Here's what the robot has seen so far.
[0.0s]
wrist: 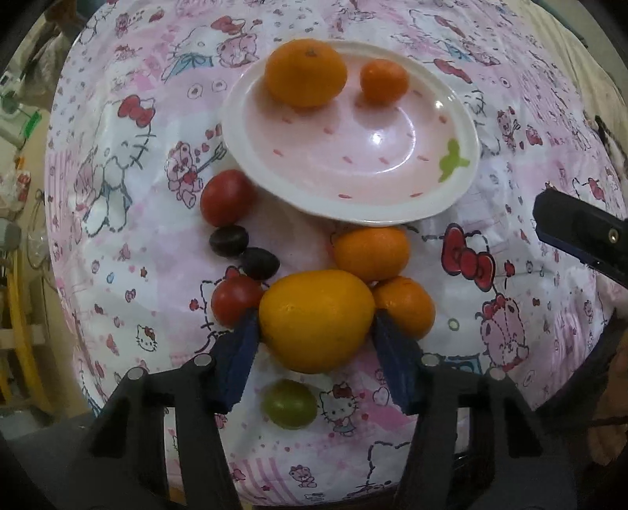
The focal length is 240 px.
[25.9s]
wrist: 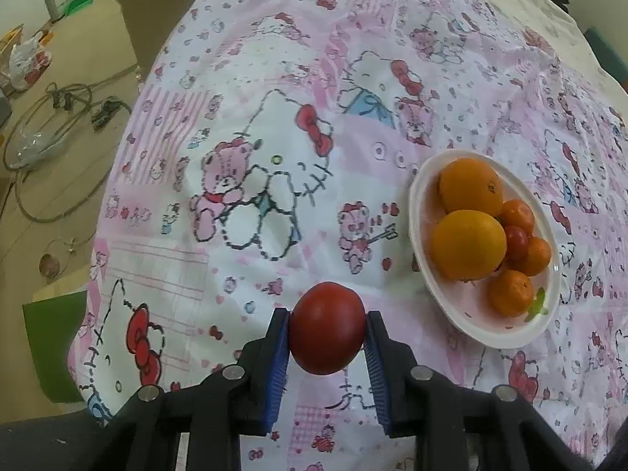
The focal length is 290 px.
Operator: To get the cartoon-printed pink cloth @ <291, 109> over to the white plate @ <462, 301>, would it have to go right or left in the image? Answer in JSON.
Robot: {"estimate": "right"}
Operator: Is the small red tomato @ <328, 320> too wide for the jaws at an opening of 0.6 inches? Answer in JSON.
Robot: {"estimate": true}
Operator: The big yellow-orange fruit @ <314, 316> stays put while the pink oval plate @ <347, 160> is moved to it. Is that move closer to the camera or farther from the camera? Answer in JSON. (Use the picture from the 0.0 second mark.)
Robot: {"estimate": "closer"}
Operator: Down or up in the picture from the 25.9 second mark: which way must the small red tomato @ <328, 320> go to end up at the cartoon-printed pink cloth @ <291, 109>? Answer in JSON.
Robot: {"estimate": "up"}
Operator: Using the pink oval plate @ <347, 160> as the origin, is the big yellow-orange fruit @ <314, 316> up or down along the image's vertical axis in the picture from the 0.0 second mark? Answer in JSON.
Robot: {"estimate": "down"}
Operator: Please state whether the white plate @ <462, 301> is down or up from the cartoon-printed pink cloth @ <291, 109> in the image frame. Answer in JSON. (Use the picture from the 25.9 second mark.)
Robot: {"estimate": "down"}
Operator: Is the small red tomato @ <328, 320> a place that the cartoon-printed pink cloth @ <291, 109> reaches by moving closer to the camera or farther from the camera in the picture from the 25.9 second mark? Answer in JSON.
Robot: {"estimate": "closer"}
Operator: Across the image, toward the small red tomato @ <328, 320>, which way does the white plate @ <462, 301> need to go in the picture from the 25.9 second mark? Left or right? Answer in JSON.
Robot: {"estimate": "left"}
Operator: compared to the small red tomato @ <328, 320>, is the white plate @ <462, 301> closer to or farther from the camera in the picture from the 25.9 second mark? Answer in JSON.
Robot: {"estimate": "farther"}
